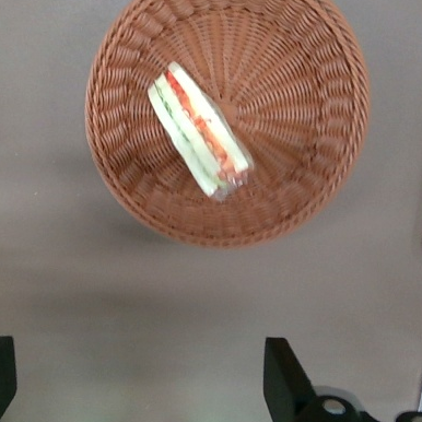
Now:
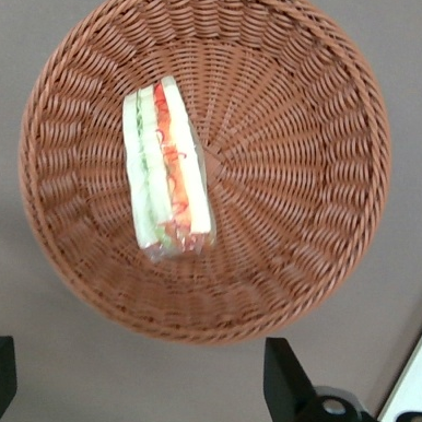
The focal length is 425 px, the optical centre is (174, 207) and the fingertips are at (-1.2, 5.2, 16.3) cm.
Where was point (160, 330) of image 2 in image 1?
[242, 240]
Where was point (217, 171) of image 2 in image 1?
[235, 113]
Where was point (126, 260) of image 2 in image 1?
[198, 203]
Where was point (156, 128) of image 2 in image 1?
[182, 108]
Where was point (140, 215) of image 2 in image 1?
[198, 174]
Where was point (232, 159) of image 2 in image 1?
[243, 99]
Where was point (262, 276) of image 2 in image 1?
[299, 172]
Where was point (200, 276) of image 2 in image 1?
[255, 192]
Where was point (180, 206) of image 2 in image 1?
[221, 158]
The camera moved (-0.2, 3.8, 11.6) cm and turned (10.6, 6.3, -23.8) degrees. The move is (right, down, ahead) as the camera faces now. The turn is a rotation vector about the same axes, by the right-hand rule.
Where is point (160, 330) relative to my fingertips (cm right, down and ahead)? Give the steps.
In image 1: (242, 240)
Lens distortion: small
With the camera's turn undone = (242, 240) rotated by (-10.6, -6.3, 23.8) degrees = (162, 334)
Shift in y = 334 − 330 = 4 px, too small to triangulate
Depth by eye ≈ 35.3 cm
Right of the camera = (x − centre x) × depth / focal length = (160 − 174) × 35.3 / 425 = -1.2 cm
Down from the camera = (y − centre y) × depth / focal length = (330 − 207) × 35.3 / 425 = 10.2 cm
Offset = (right, down, depth) − fingertips = (-1.2, 10.2, 35.3) − (-1.2, 5.2, 16.3) = (0.0, 5.0, 19.0) cm
Between the fingers? no
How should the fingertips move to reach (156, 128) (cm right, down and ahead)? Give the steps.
In image 1: (182, 108)
Lens distortion: small
With the camera's turn undone = (182, 108) rotated by (-10.6, -6.3, 23.8) degrees = (159, 188)
Shift in y = 188 − 128 = 60 px
Pixels from centre = 188 − 207 = -19 px
Depth = (focal length × move down − pixels from centre × move ahead) / shift = (425 × 3.8 − (-19) × 11.6) / 60 = (1615 − (-220.4)) / 60 = 1835.4 / 60 = 30.6 cm
Right of the camera = (x − centre x) × depth / focal length = (156 − 174) × 30.6 / 425 = -1.3 cm
Down from the camera = (y − centre y) × depth / focal length = (128 − 207) × 30.6 / 425 = -5.7 cm
Offset = (right, down, depth) − fingertips = (-1.3, -5.7, 30.6) − (-1.2, 5.2, 16.3) = (-0.1, -10.9, 14.3) cm
Between the fingers? no
